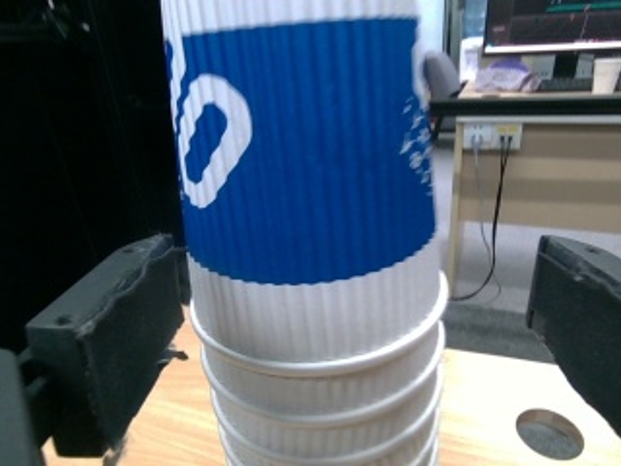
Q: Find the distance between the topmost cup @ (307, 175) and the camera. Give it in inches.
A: That's 3.5 in.
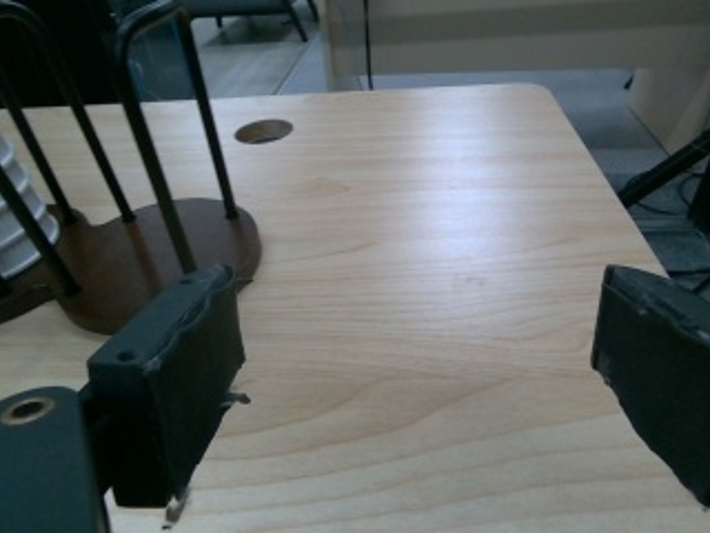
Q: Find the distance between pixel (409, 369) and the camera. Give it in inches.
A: That's 8.1 in.
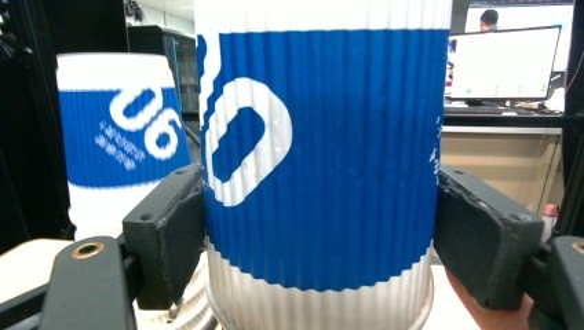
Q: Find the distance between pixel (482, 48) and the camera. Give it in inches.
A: That's 61.7 in.
